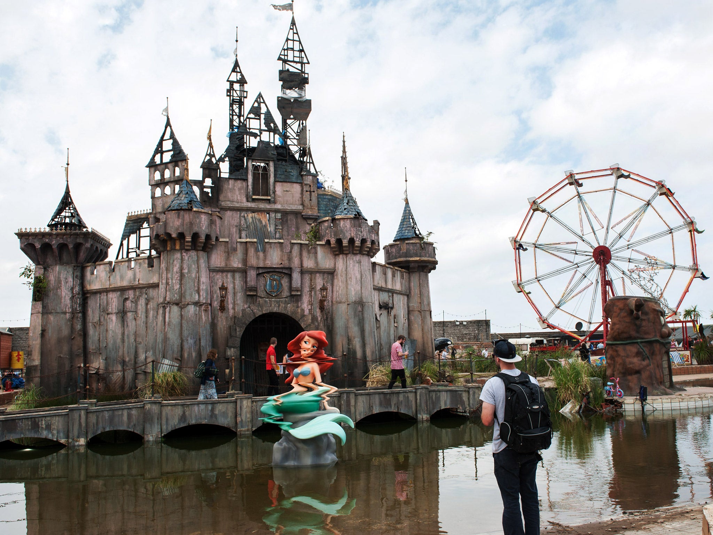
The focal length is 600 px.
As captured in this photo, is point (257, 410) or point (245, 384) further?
point (245, 384)

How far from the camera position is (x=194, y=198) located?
65.9 feet

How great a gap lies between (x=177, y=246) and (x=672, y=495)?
1577 centimetres

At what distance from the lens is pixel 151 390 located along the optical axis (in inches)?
668

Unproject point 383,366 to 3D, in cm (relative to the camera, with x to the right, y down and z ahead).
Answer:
(89, 327, 1995)

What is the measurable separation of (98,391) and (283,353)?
6471 mm

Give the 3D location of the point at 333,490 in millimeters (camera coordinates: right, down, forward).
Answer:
(-344, 3361, 9117)

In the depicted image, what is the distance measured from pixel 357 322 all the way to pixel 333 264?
2.26m

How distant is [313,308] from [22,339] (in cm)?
2740

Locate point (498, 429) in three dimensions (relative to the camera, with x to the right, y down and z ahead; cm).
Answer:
(128, 146, 543)

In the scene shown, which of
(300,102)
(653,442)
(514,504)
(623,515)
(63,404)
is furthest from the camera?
(300,102)

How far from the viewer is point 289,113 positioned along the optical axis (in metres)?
32.9

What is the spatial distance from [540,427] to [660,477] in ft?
16.7

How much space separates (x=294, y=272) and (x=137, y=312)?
554 cm

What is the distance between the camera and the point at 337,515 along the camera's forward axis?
765cm

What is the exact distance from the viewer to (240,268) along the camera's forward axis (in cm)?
2033

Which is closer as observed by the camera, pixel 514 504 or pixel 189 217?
pixel 514 504

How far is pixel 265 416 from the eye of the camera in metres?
14.9

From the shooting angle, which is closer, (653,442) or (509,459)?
(509,459)

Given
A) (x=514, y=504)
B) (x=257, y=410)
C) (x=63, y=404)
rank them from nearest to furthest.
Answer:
(x=514, y=504)
(x=257, y=410)
(x=63, y=404)

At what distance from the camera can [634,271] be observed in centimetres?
3447

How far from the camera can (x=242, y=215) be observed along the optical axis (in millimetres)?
25719

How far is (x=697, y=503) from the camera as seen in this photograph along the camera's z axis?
7.16 metres
